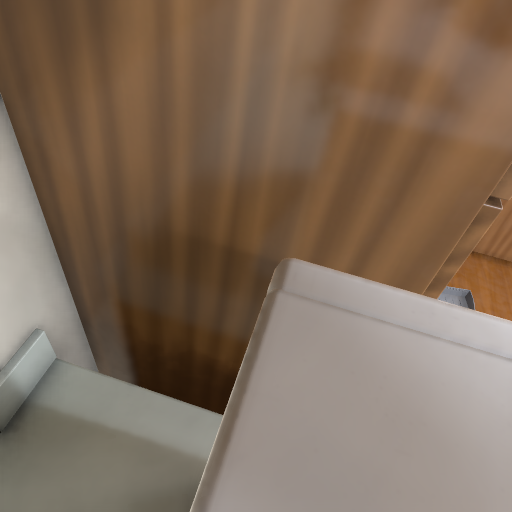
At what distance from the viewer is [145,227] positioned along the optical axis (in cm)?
38.0

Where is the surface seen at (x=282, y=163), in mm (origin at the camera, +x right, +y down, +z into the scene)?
(20, -68, 290)

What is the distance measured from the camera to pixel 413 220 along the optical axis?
0.292m

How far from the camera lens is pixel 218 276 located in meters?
0.399

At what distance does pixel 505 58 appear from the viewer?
0.209 m

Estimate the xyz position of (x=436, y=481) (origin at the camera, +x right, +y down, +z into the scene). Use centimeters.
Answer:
(5.8, 7.2, 12.6)

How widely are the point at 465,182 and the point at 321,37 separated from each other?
0.132 m

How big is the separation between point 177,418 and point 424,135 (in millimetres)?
396

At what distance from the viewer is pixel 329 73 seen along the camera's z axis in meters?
0.239

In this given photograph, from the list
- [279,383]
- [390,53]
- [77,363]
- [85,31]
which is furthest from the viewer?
[77,363]

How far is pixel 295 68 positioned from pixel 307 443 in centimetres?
21.0

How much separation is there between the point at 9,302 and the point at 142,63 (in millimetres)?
282

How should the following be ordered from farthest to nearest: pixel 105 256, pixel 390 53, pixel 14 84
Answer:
1. pixel 105 256
2. pixel 14 84
3. pixel 390 53

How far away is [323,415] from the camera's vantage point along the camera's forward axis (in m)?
0.137

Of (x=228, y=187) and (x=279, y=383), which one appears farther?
(x=228, y=187)

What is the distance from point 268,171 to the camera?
29.8cm

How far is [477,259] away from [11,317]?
1.973m

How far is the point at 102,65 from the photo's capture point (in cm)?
27.7

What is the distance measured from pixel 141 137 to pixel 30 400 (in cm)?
34.5

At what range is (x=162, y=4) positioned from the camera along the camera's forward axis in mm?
238

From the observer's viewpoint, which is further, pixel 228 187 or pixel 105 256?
pixel 105 256

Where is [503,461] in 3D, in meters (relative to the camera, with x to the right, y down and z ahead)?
(0.084, 0.069, 0.133)

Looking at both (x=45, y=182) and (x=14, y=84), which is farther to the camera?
(x=45, y=182)
